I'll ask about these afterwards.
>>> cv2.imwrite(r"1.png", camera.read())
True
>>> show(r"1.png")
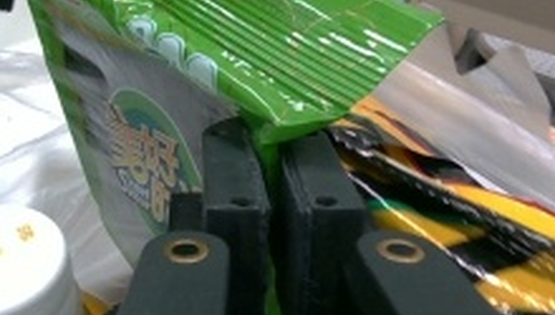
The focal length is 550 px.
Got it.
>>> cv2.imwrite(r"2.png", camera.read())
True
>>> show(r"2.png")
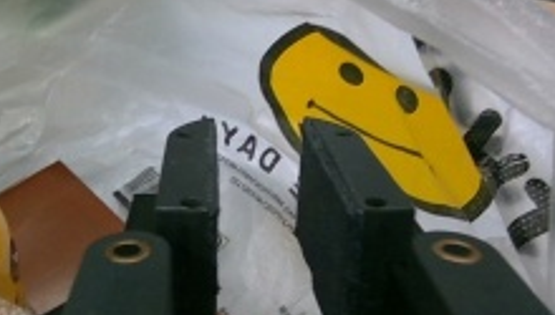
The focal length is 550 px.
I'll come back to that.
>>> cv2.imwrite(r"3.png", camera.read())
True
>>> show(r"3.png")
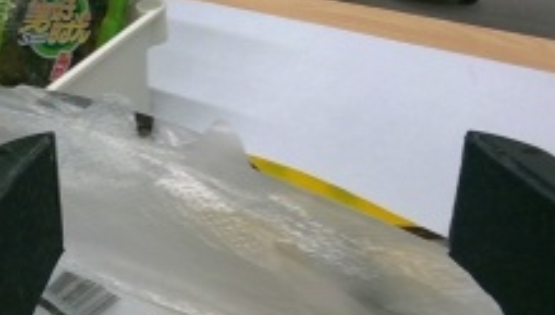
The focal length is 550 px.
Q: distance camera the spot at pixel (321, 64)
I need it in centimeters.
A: 43.1 centimetres.
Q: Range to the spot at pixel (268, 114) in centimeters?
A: 37.8 centimetres.
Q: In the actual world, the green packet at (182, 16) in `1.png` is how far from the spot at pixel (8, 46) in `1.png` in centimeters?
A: 48.0 centimetres.
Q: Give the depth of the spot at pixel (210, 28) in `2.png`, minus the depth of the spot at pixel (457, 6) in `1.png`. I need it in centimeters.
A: -127.8 centimetres.
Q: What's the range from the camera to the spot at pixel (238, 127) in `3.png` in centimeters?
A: 36.6 centimetres.
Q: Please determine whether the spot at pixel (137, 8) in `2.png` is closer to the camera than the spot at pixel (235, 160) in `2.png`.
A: Yes.
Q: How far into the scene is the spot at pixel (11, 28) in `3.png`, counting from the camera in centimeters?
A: 34.6 centimetres.
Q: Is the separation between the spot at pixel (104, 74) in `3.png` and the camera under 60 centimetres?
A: Yes.
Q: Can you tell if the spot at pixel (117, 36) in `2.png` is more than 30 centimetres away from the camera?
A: No.
